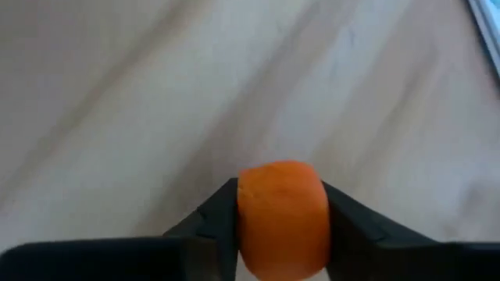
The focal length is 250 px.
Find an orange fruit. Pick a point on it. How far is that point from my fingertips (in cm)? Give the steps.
Where the fingertips would meet: pixel (275, 187), depth ≈ 11.0 cm
Orange fruit: pixel (283, 219), depth ≈ 7.7 cm
Ahead = object depth − fingertip depth = 7.7 − 11.0 = -3.3 cm
Right of the fingertips ≈ 0.0 cm
Down from the fingertips ≈ 0.4 cm
Straight-line distance = √(ahead² + right² + down²) = √((-3.3)² + 0.0² + 0.4²) = 3.3 cm
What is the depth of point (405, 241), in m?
0.057
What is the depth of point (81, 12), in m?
0.103
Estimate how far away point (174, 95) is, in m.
0.108
